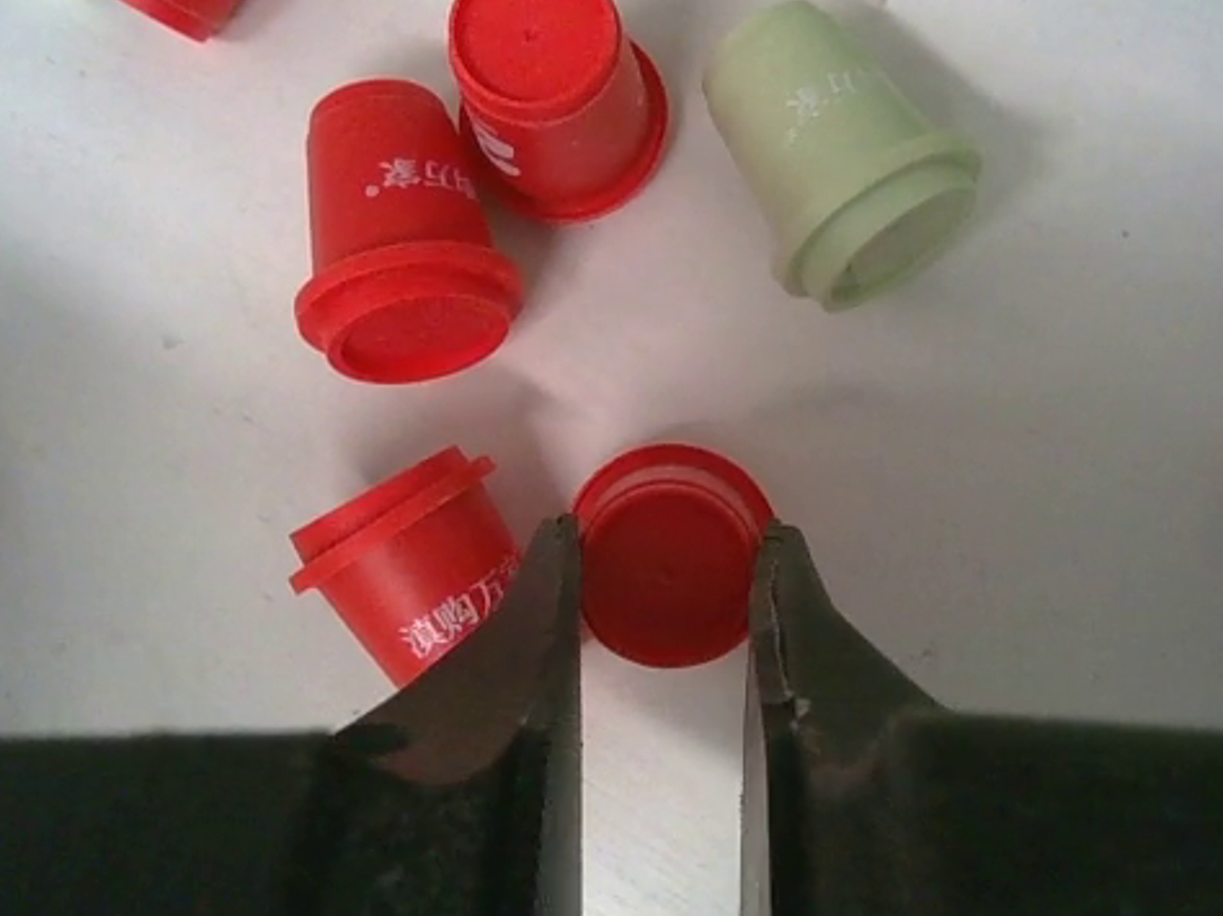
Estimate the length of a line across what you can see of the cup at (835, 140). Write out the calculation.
Physical size ≈ 2.8 cm
Endpoints: (767, 215), (892, 80)
Apparent size = √((892 - 767)² + (215 - 80)²) = 184 px
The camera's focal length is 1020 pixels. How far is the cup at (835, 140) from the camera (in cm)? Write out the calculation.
Depth = focal length · physical size / apparent size = 1020 · 2.8 / 184 = 15.5 cm
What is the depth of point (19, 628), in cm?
18.6
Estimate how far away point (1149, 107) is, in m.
0.174
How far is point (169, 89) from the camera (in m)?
0.191
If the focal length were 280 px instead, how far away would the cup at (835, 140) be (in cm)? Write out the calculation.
Depth = focal length · physical size / apparent size = 280 · 2.8 / 184 = 4.3 cm
